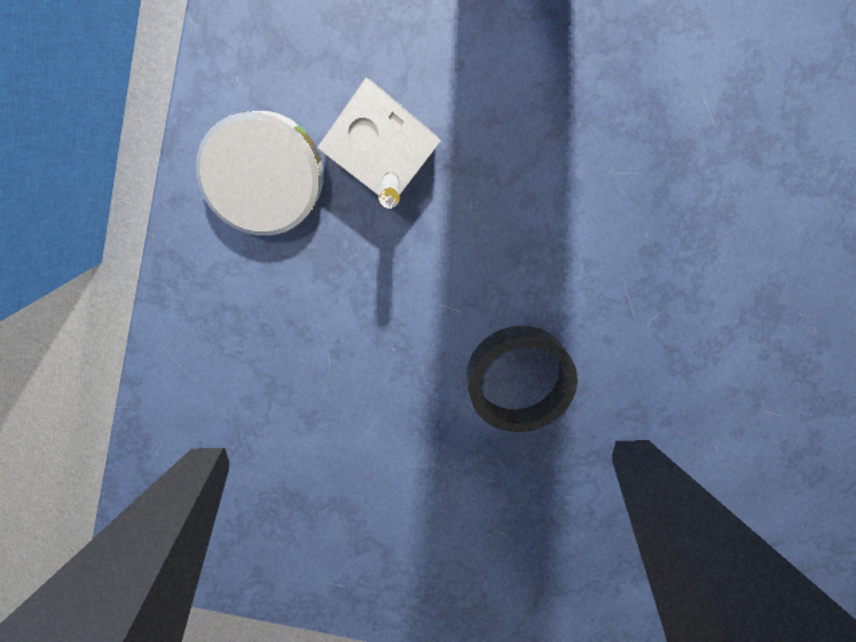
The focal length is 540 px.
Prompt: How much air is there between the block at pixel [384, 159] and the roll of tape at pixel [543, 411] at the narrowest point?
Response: 15cm.

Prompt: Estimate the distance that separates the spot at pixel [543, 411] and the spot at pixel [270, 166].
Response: 31cm.

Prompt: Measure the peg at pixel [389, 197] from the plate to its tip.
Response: 7cm.

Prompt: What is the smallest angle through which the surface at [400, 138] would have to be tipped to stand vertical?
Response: 90 deg.

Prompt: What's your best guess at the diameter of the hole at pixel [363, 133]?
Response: 2cm.

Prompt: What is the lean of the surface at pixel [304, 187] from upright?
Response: 89 deg.

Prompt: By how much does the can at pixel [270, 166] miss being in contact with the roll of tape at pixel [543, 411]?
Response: 18cm.

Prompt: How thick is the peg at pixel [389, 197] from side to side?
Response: 1cm.

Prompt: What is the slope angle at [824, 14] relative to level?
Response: 0 deg.

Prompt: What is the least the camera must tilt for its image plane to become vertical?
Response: 67 deg.

